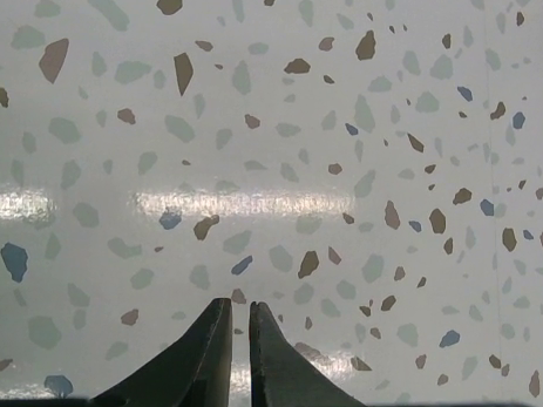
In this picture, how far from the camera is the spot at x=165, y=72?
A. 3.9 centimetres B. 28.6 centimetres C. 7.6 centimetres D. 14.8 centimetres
B
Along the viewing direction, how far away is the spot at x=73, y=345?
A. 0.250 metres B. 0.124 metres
A
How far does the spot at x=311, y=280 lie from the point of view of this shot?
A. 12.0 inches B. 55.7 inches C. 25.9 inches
A
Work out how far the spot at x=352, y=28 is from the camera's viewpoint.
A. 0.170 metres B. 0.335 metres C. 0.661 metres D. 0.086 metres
B
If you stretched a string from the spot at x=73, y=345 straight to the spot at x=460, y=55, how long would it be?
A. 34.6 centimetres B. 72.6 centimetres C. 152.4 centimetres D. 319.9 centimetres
A
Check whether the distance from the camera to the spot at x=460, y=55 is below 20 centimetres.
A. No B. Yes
A
